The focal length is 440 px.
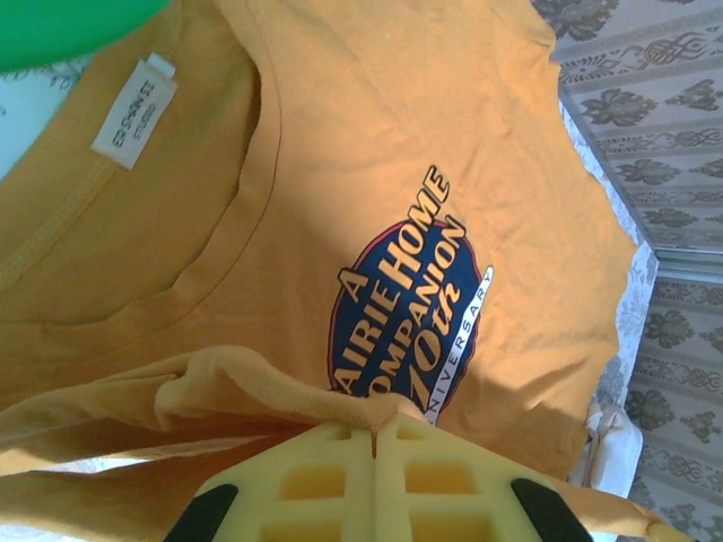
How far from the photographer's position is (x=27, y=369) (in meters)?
0.164

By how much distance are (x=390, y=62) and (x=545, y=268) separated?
27.3 cm

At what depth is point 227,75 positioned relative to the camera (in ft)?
0.662

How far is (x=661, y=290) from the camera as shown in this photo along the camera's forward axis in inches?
30.51

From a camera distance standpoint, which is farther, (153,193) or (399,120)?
(399,120)

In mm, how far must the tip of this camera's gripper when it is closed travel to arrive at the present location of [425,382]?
247

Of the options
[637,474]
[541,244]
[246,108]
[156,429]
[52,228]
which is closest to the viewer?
[156,429]

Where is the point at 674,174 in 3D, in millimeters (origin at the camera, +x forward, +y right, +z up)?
(545, 388, 122)

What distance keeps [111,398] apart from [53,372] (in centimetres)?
8.6

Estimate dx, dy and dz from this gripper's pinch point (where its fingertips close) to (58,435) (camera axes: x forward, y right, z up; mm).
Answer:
(27, -87, -11)

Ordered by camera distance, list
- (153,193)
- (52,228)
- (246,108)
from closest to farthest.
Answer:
(52,228), (153,193), (246,108)

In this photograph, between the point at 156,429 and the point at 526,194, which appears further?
the point at 526,194

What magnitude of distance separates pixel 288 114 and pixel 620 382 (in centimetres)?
66.5

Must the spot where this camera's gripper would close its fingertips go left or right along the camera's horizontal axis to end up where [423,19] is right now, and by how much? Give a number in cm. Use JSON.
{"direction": "right", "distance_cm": 3.6}

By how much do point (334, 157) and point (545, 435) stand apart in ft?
1.359

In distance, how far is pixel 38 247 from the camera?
162 millimetres

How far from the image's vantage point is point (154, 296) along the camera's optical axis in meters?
0.191

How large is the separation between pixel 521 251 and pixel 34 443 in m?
0.377

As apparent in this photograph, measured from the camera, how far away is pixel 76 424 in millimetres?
117

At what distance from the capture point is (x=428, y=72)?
0.963 ft

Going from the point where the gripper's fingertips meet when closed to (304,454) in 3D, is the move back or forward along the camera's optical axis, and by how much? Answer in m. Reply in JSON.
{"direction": "back", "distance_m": 0.021}

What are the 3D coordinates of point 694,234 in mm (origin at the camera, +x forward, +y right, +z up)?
(675, 510, 58)

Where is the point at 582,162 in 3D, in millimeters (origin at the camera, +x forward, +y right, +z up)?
(469, 233, 118)

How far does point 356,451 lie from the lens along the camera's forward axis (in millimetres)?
74

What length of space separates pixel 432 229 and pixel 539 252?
0.172m

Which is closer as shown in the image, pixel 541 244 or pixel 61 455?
pixel 61 455

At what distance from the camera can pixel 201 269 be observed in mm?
204
